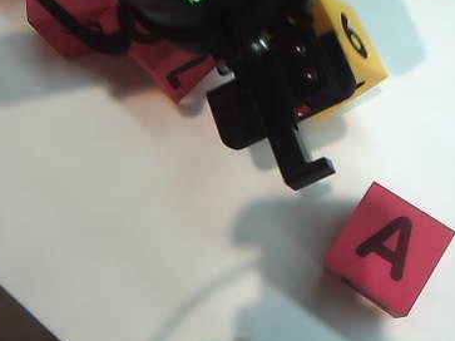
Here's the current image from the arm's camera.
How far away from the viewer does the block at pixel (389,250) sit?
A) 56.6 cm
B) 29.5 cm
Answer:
B
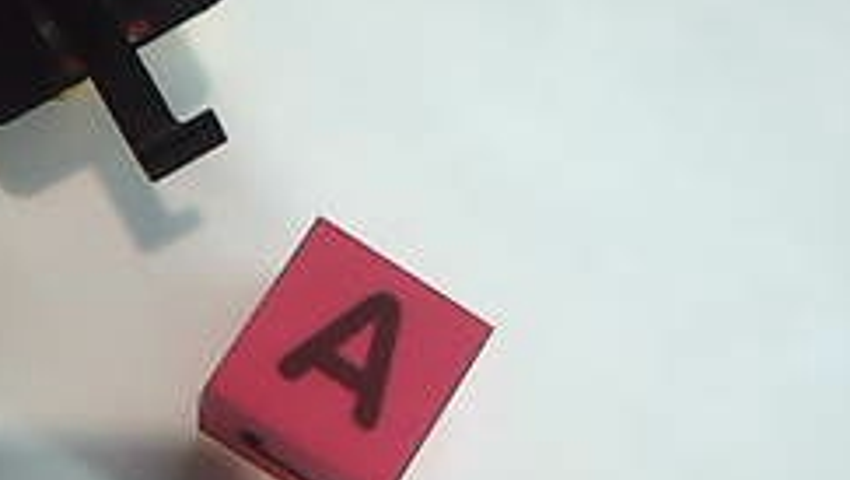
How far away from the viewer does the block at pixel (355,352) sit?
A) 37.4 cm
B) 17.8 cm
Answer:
A
